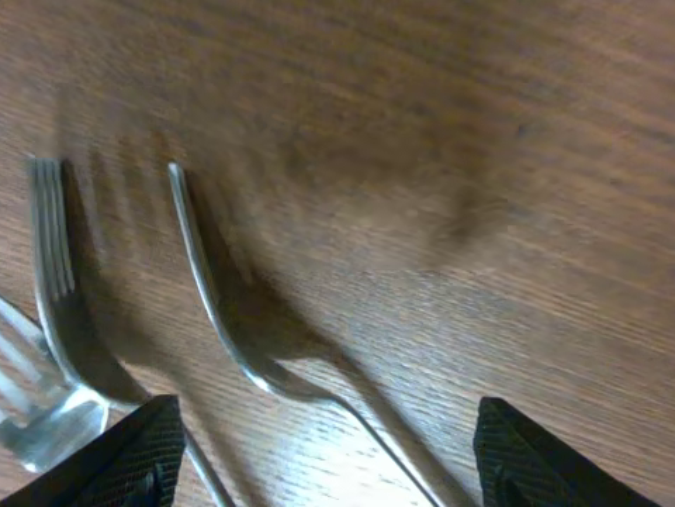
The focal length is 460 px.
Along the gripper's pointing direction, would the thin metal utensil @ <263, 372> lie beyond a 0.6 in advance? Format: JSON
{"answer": true}
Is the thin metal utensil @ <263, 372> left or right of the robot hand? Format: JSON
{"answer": "left"}
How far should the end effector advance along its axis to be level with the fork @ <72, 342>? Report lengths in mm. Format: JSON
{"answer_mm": 34}
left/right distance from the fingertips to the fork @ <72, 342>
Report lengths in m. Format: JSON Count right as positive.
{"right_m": -0.072}
